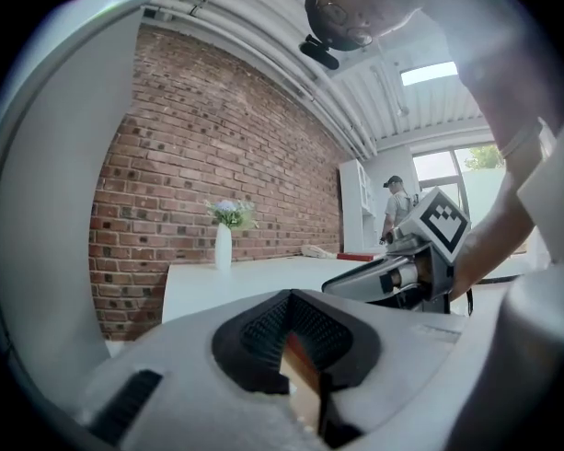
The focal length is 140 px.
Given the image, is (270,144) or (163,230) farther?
(270,144)

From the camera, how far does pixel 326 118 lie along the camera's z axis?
1602mm

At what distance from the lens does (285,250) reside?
3.533 feet

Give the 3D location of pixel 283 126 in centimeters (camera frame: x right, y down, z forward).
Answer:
(1.5, -93.5, 114.7)

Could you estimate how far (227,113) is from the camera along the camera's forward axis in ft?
2.538

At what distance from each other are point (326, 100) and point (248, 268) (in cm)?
195.3

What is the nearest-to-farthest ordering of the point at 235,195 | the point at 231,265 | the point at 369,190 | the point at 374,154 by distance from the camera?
the point at 231,265 → the point at 235,195 → the point at 369,190 → the point at 374,154

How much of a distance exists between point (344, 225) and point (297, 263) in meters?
1.168

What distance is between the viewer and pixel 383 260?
153 millimetres

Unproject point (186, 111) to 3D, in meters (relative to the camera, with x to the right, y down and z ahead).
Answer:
(-0.573, -0.676, 0.590)

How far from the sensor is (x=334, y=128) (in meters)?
1.820

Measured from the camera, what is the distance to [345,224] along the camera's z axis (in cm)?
168.1

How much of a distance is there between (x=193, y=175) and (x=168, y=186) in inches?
5.63

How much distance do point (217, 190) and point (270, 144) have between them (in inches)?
23.57

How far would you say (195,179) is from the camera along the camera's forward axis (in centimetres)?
65.9

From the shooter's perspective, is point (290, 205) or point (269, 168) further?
point (290, 205)

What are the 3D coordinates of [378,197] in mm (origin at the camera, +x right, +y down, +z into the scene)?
(1828, -530, 2291)

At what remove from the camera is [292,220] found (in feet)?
3.767

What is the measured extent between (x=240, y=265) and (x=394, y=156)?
10.476 feet

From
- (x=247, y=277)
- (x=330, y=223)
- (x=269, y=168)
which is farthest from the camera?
(x=330, y=223)

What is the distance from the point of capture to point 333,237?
163.5cm

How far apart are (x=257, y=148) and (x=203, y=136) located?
15.20 inches
